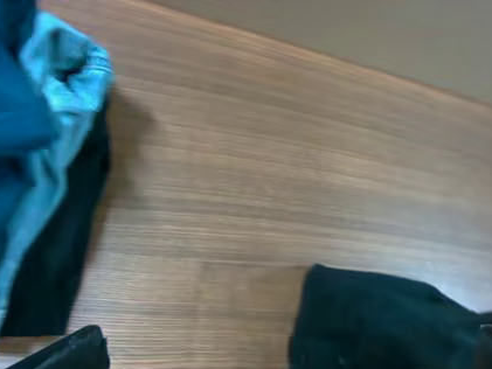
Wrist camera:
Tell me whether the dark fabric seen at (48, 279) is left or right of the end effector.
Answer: left
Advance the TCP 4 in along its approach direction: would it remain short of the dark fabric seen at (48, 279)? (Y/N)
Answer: Y
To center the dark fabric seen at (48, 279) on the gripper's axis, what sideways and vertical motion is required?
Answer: left 7.2 in and down 3.9 in
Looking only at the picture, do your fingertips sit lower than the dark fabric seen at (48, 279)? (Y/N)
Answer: Y
